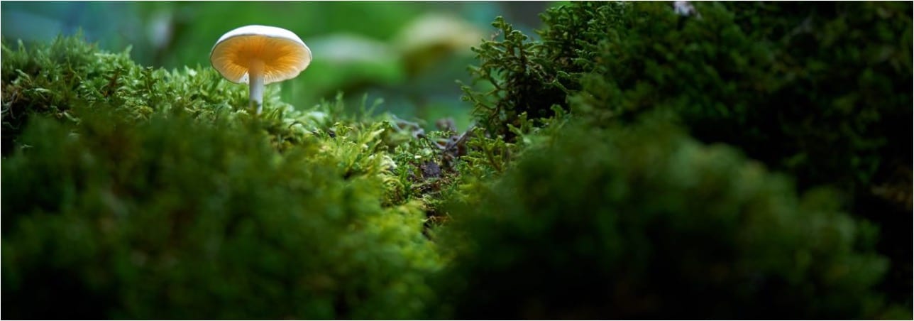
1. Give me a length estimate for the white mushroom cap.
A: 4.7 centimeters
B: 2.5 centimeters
B
